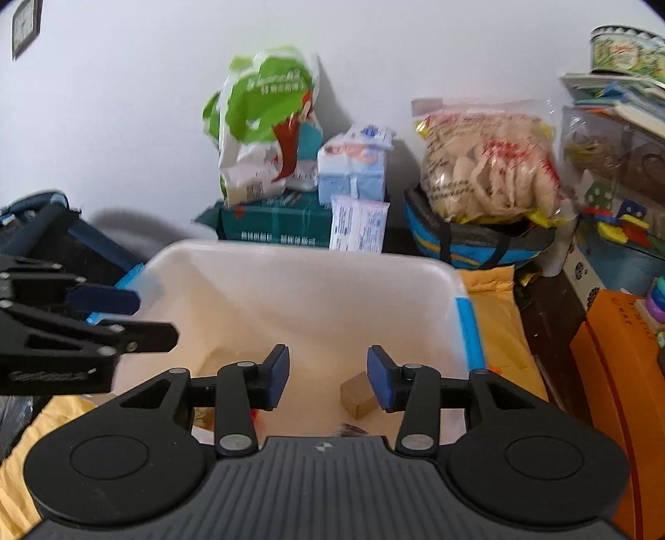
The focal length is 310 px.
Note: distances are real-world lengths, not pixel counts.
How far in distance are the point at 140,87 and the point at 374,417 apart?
821mm

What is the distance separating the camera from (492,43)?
36.0 cm

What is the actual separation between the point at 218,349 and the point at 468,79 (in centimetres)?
56.9

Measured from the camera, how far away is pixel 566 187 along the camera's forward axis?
15.79 inches

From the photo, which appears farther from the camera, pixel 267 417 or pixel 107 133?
pixel 107 133

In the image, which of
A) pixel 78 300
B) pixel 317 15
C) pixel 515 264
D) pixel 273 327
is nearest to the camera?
pixel 78 300

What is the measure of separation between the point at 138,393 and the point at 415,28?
595 millimetres

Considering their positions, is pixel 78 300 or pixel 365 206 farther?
pixel 365 206

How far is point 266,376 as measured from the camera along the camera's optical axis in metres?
0.092

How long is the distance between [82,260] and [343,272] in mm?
792

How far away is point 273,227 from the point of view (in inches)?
18.66

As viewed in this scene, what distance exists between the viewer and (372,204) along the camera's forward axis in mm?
418

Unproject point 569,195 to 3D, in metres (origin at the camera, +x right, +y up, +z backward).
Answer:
(0.398, 0.143, -0.388)

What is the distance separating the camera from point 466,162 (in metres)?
0.373

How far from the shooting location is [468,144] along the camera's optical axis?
38.0cm

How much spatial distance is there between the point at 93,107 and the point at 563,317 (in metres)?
1.179

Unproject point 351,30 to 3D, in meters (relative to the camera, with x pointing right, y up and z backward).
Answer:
(0.038, 0.441, -0.414)

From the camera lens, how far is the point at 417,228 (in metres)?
0.432

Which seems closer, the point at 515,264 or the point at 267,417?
the point at 267,417

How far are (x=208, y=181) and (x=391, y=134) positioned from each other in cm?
43.9

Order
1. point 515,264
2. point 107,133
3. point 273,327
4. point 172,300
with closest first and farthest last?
point 172,300 → point 273,327 → point 515,264 → point 107,133

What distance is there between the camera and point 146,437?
0.051 meters

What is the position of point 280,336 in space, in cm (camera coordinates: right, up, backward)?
(-5.0, -5.6, -30.5)
